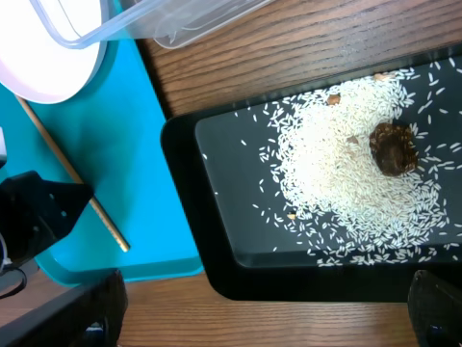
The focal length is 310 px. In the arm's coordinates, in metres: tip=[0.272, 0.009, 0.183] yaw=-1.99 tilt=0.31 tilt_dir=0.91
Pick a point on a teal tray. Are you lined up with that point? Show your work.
Teal tray: at (105, 125)
Going straight down, the gripper lands at: (334, 140)
Offset right in the image ≈ -0.246 m
Offset up in the image ≈ -0.006 m (measured parallel to the ground, though from here the point appears above the landing spot)
Image right, in the arm's axes = (cos(yaw), sin(yaw)) = (cos(-1.99), sin(-1.99)) = (-0.407, -0.913)
Image up, in the arm's axes = (-sin(yaw), cos(yaw)) = (0.913, -0.407)
Move = offset right × image right + offset up × image up = -0.246 × (-0.407, -0.913) + (-0.006) × (0.913, -0.407) = (0.095, 0.227) m
Goal = tip + move = (0.272, 0.009) + (0.095, 0.227) = (0.367, 0.236) m
Distance to move = √(0.095² + 0.227²) = 0.246 m
Lined up (within 0.02 m)? 0.246 ≥ 0.02, so no
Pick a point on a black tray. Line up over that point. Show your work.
Black tray: at (252, 274)
Going straight down, the gripper lands at: (334, 140)
Offset right in the image ≈ -0.073 m
Offset up in the image ≈ -0.152 m
Image right, in the arm's axes = (cos(yaw), sin(yaw)) = (cos(-1.99), sin(-1.99)) = (-0.407, -0.913)
Image up, in the arm's axes = (-sin(yaw), cos(yaw)) = (0.913, -0.407)
Move = offset right × image right + offset up × image up = -0.073 × (-0.407, -0.913) + (-0.152) × (0.913, -0.407) = (-0.109, 0.129) m
Goal = tip + move = (0.272, 0.009) + (-0.109, 0.129) = (0.163, 0.138) m
Distance to move = √((-0.109)² + 0.129²) = 0.169 m
Lined up before the move (within 0.02 m)? 0.169 ≥ 0.02, so no
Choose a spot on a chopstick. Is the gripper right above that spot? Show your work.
Chopstick: at (100, 211)
Going straight down, the gripper lands at: (334, 140)
Offset right in the image ≈ -0.273 m
Offset up in the image ≈ -0.113 m
Image right, in the arm's axes = (cos(yaw), sin(yaw)) = (cos(-1.99), sin(-1.99)) = (-0.407, -0.913)
Image up, in the arm's axes = (-sin(yaw), cos(yaw)) = (0.913, -0.407)
Move = offset right × image right + offset up × image up = -0.273 × (-0.407, -0.913) + (-0.113) × (0.913, -0.407) = (0.008, 0.295) m
Goal = tip + move = (0.272, 0.009) + (0.008, 0.295) = (0.280, 0.304) m
Distance to move = √(0.008² + 0.295²) = 0.295 m
Lined up (within 0.02 m)? 0.295 ≥ 0.02, so no
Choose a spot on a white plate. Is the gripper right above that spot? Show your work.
White plate: at (42, 70)
Going straight down, the gripper lands at: (334, 140)
Offset right in the image ≈ -0.315 m
Offset up in the image ≈ 0.051 m
Image right, in the arm's axes = (cos(yaw), sin(yaw)) = (cos(-1.99), sin(-1.99)) = (-0.407, -0.913)
Image up, in the arm's axes = (-sin(yaw), cos(yaw)) = (0.913, -0.407)
Move = offset right × image right + offset up × image up = -0.315 × (-0.407, -0.913) + 0.051 × (0.913, -0.407) = (0.175, 0.267) m
Goal = tip + move = (0.272, 0.009) + (0.175, 0.267) = (0.447, 0.276) m
Distance to move = √(0.175² + 0.267²) = 0.319 m
Lined up (within 0.02 m)? 0.319 ≥ 0.02, so no
